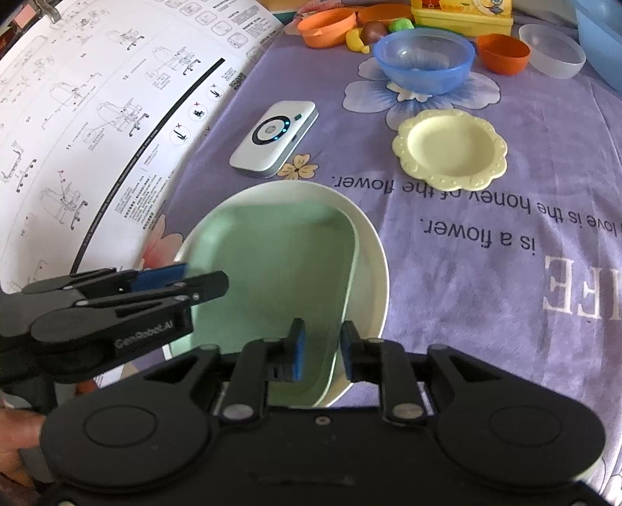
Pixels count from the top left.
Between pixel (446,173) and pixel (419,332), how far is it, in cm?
12.5 cm
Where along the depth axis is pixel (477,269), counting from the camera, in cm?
17.4 cm
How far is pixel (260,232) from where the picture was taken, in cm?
19.8 cm
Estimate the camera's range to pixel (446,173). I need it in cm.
20.6 cm
